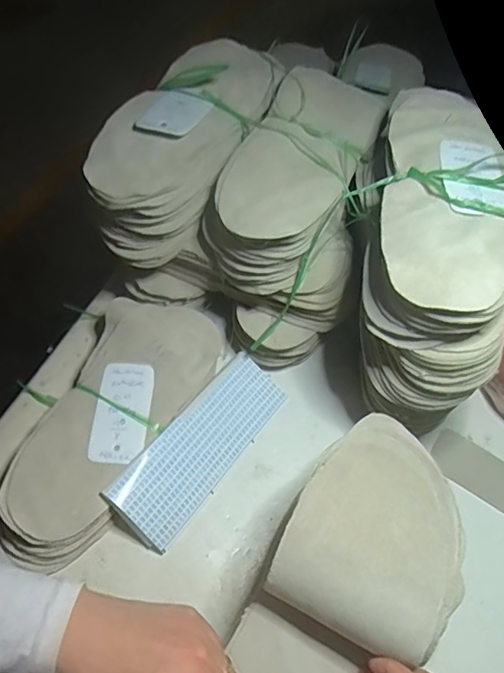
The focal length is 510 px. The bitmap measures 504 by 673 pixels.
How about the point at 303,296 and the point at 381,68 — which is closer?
the point at 303,296

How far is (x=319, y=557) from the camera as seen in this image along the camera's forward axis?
1.080 feet

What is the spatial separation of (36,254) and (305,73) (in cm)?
151.1

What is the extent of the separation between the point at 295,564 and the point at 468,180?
1.108 feet

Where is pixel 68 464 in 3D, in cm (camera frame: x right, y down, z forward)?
(-16.7, 11.6, 46.1)

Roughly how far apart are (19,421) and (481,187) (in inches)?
19.27

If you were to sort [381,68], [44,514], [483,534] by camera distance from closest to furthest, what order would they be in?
[44,514], [483,534], [381,68]

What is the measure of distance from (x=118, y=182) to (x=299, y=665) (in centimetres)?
40.3

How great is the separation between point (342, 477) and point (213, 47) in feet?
1.66

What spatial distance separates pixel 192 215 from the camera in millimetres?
486

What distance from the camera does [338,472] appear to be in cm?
35.8

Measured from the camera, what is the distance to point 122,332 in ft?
1.74

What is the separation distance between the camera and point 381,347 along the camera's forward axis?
0.44m

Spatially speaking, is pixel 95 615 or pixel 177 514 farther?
pixel 177 514

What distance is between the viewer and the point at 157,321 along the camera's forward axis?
1.783ft

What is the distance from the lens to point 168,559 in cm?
45.9

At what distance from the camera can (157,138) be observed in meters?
0.47

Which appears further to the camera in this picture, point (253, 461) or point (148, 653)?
point (253, 461)

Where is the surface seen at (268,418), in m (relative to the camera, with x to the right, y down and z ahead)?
(0.018, 0.087, 0.542)

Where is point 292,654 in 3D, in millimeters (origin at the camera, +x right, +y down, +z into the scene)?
(29, 222, 354)

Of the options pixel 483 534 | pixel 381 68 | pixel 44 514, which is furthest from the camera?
pixel 381 68

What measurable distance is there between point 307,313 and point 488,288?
0.21 m

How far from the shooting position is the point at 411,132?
46.3 centimetres
